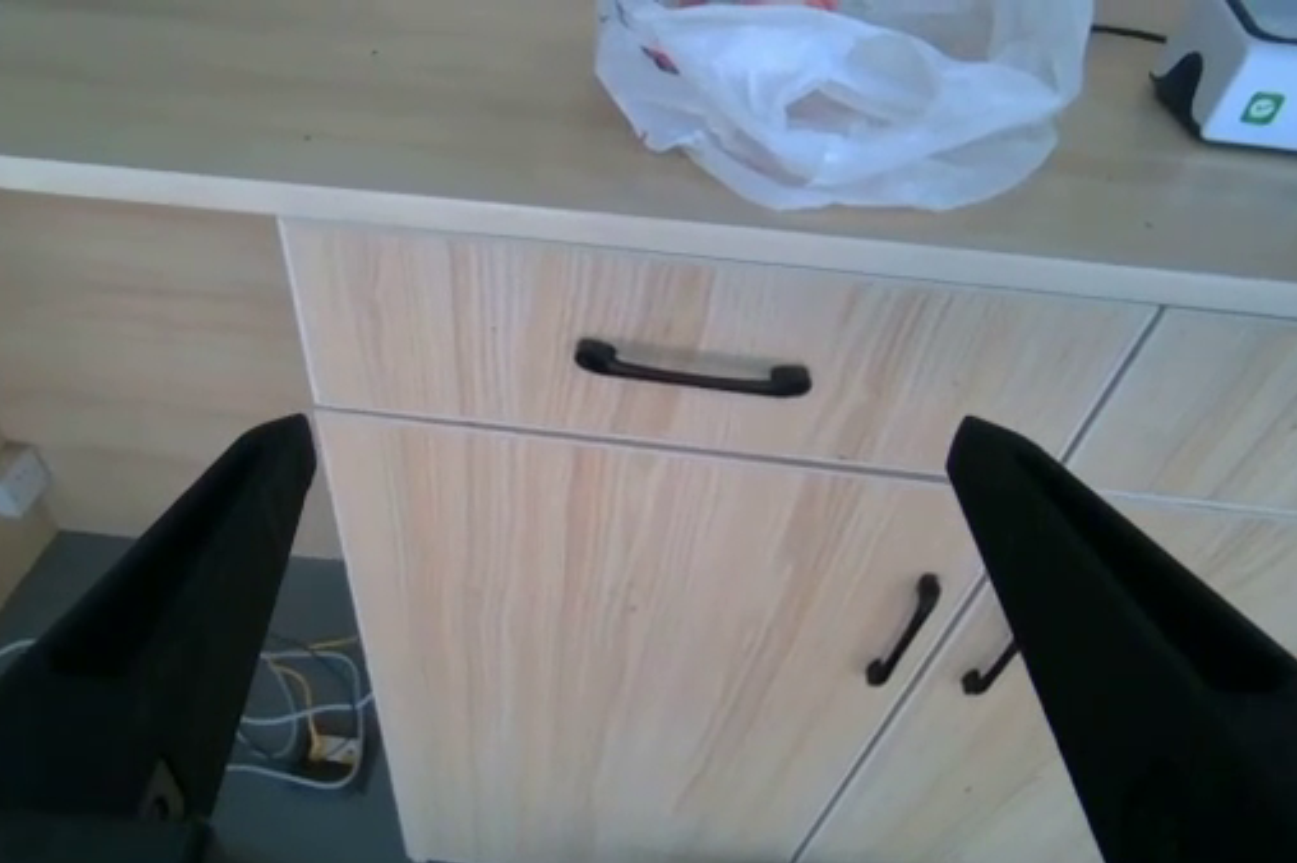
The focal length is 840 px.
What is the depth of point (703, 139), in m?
0.413
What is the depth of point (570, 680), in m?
0.696
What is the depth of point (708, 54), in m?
0.373
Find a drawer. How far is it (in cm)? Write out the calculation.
Location: (476, 320)
Edge pixels: (296, 310), (1088, 395)
Size in pixels = sqrt((1088 - 296)^2 + (395 - 310)^2) = 797 px
True size ≈ 42.7 cm
Distance = focal length * true size / size in pixels = 840 * 42.7 / 797 = 45.0 cm
